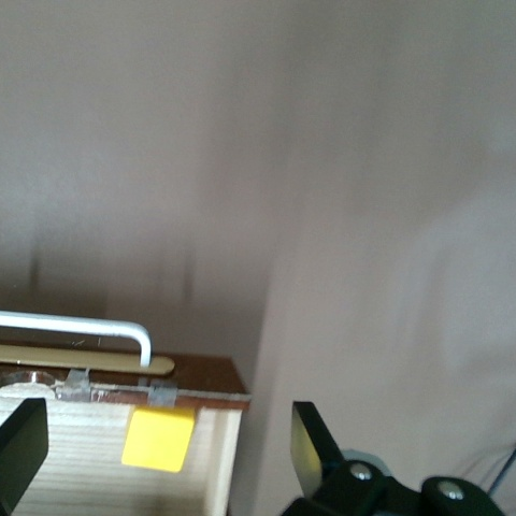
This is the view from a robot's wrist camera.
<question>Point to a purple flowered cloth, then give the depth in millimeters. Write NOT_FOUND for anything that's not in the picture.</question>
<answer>NOT_FOUND</answer>
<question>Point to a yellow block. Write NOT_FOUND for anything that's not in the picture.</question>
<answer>(158, 439)</answer>
